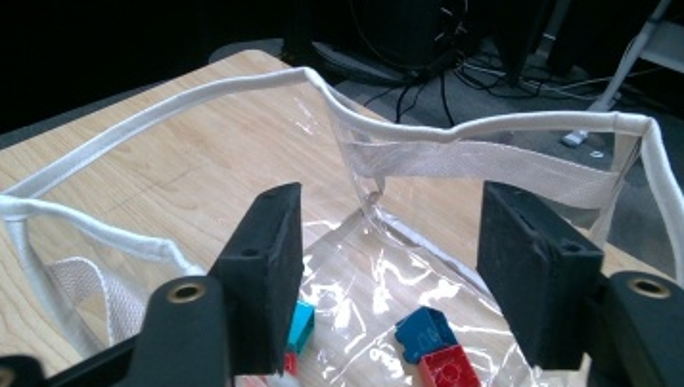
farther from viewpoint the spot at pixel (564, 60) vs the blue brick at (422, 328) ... the spot at pixel (564, 60)
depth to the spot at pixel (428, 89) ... 1.724 m
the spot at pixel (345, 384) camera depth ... 0.297 m
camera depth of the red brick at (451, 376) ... 0.285 m
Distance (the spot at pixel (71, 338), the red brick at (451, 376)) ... 0.227 m
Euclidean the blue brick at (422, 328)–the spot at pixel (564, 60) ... 1.906 m
